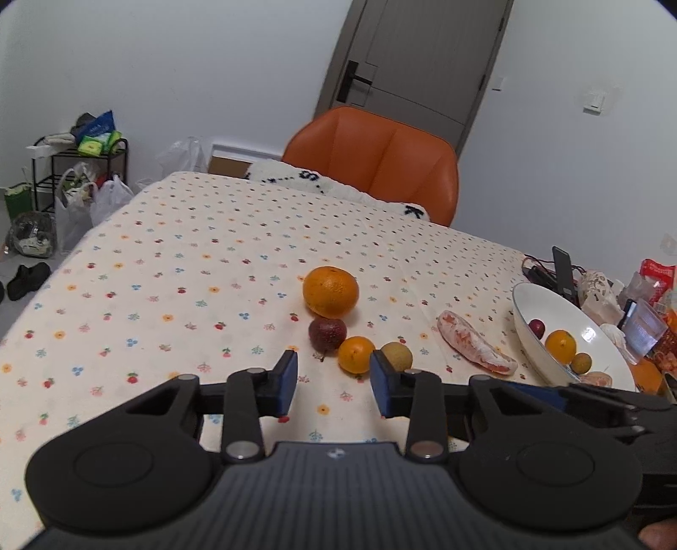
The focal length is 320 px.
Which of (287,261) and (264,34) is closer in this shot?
(287,261)

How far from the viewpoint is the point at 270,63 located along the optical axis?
1299mm

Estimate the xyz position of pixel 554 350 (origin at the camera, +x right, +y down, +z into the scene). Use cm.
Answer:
(22.7, 7.1, 26.6)

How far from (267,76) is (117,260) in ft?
5.030

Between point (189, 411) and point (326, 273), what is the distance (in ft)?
0.554

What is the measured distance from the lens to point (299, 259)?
311 mm

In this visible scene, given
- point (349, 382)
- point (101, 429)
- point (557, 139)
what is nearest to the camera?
point (101, 429)

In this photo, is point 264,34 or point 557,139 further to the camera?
point 264,34

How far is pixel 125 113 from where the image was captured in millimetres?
1272

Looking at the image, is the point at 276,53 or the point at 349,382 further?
the point at 276,53

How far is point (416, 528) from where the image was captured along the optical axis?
38 millimetres

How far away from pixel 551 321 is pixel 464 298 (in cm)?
13.8

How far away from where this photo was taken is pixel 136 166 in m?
1.458

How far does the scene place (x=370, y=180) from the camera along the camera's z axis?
2.772 feet

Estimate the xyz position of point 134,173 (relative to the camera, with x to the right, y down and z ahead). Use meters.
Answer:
(-1.172, -0.639, 1.479)

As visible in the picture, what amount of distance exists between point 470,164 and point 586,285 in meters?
1.343

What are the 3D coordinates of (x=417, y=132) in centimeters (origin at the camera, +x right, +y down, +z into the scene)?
(23.1, -42.8, 80.1)

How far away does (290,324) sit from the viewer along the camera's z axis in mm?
229

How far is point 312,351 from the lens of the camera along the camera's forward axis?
0.701 feet

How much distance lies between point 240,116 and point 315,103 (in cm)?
40.4

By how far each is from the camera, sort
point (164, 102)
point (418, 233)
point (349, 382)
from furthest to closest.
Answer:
point (164, 102) > point (418, 233) > point (349, 382)

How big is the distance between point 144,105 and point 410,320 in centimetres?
180.1

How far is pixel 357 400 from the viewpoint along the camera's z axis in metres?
0.189
